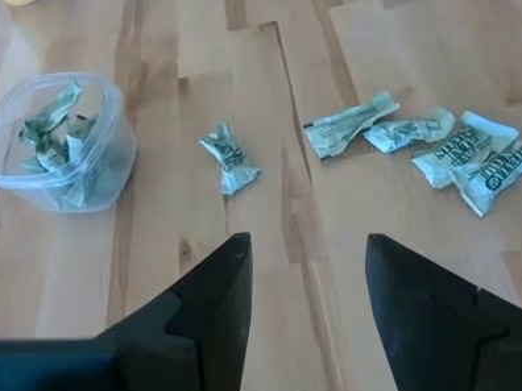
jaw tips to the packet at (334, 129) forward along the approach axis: 18 centimetres
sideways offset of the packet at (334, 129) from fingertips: 3 centimetres right
